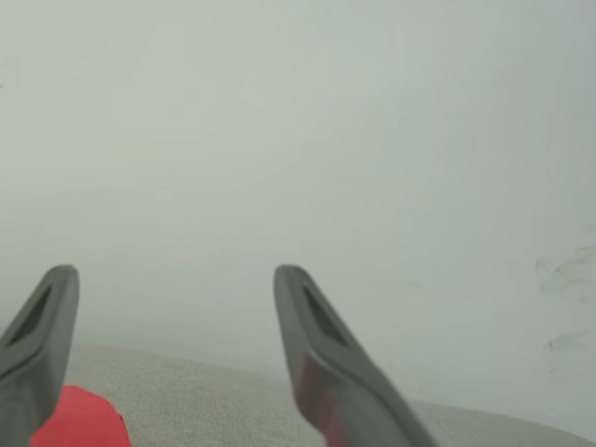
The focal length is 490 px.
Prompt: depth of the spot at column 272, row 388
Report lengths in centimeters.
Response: 47.1

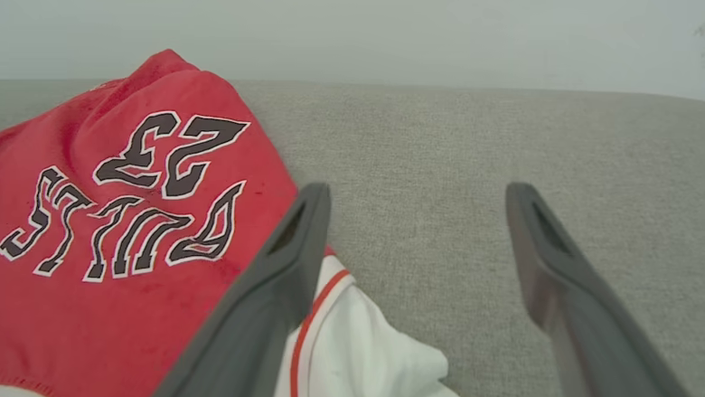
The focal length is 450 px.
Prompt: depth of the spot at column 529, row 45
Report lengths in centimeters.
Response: 56.2

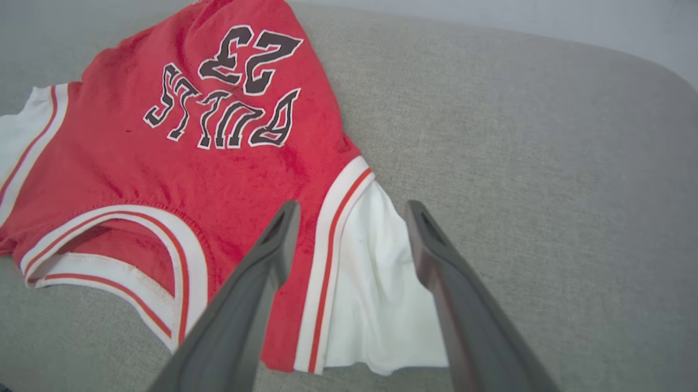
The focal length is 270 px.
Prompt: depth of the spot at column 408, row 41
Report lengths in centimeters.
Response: 30.3

